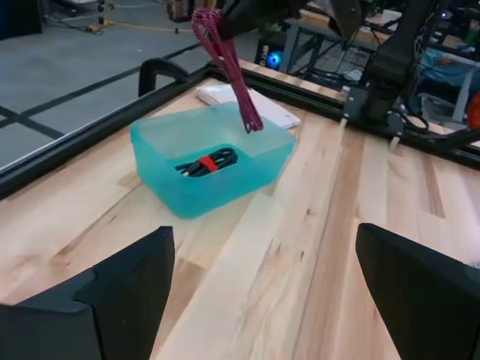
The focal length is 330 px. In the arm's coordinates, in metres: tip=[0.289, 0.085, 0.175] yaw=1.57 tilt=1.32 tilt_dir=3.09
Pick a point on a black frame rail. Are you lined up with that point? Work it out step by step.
Black frame rail: at (33, 165)
Going straight down, the gripper lands: below the image
Error right in the image ≈ -0.211 m
Error up in the image ≈ 0.230 m
Image right, in the arm's axes = (cos(yaw), sin(yaw)) = (cos(1.57), sin(1.57)) = (0.001, 1.000)
Image up, in the arm's axes = (-sin(yaw), cos(yaw)) = (-1.000, 0.001)
Move = error right · image right + error up · image up = -0.211 · (0.001, 1.000) + 0.230 · (-1.000, 0.001) = (-0.230, -0.211) m
New position = tip + move = (0.289, 0.085) + (-0.230, -0.211) = (0.059, -0.126) m
Distance to move = √((-0.230)² + (-0.211)²) = 0.312 m
Lined up (within 0.02 m)? 0.312 ≥ 0.02, so no
